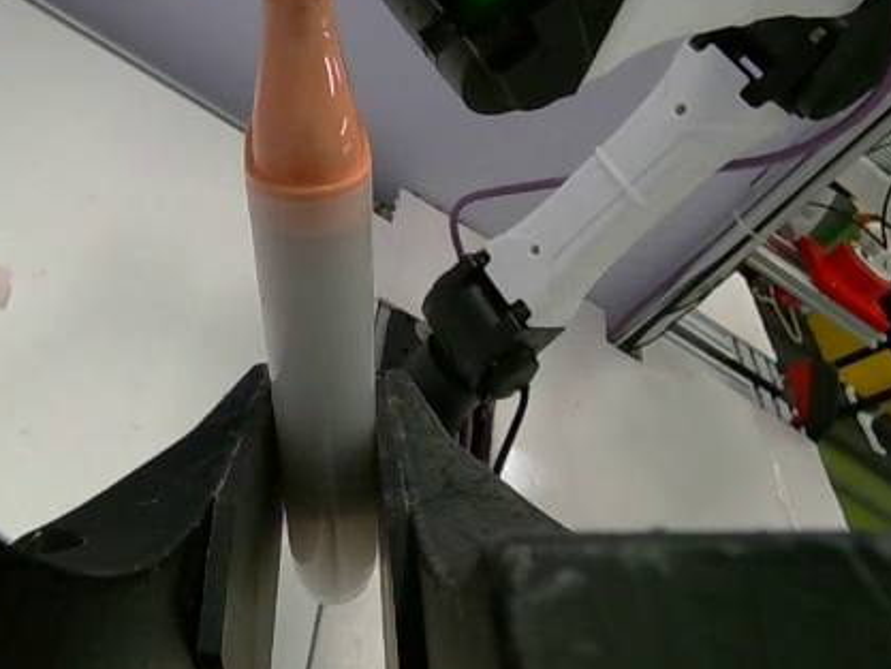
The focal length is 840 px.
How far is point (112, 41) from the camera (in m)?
0.785
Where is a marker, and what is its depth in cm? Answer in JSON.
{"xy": [306, 142], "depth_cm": 9.8}
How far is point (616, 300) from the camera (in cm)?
92.7
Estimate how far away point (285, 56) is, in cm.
9.5
